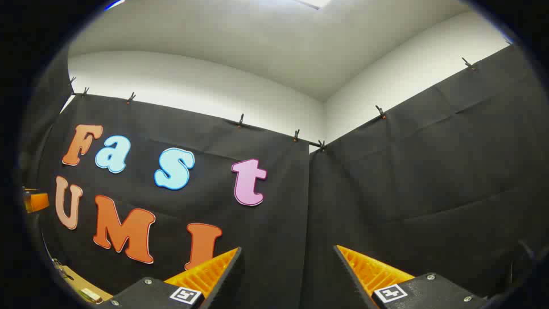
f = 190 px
(1) please estimate depth for point (245, 153)
Answer in millimetres. Roughly is fine.
Solution: 935 mm
(2) How far off is point (282, 249) from point (200, 174)? Answer in millimetres. Roughly is fine.
Solution: 563 mm
(3) Which is nearer to us in this shot, point (360, 181) or point (388, 207)?
Solution: point (388, 207)
(4) What's nearer the camera in this picture, point (201, 250) or point (282, 249)?
Solution: point (201, 250)
(5) What depth does the camera see point (200, 174) at? Answer in millimetres. Roughly is fine.
Solution: 812 mm
(6) Point (390, 173) is less than 2000 mm from camera, true? Yes or no?
Solution: yes
(7) If I drew a straight line from point (245, 153) to point (360, 181), how long would it be? Answer in millimetres. Roughly is fine.
Solution: 597 mm
(8) Between point (390, 173) and point (201, 250), how far is it? Answer in millimetres. Roughly is fine.
Solution: 938 mm
